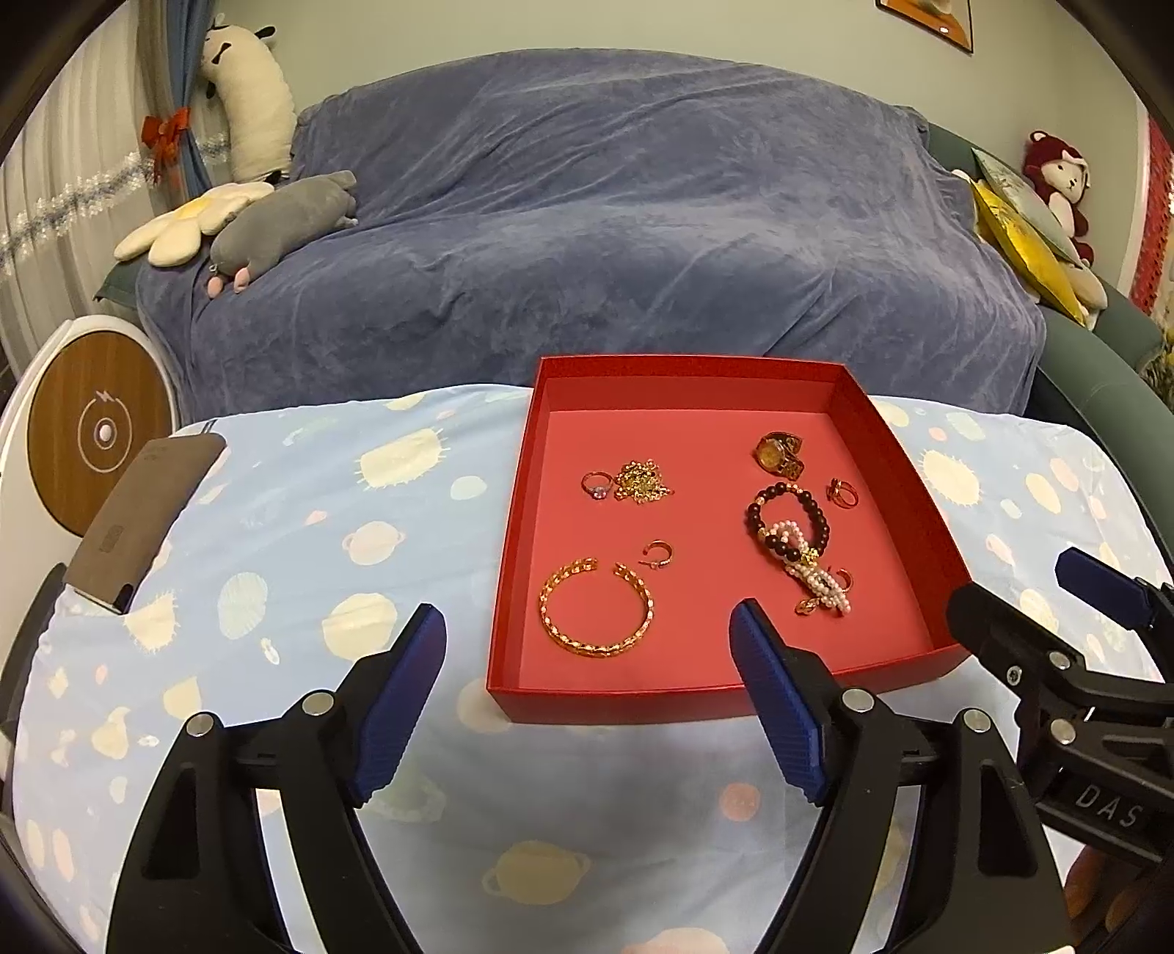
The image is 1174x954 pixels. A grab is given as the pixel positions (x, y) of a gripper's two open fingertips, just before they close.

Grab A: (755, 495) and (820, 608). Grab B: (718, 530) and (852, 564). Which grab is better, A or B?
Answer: B

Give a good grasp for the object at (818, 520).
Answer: [[736, 546], [847, 548]]

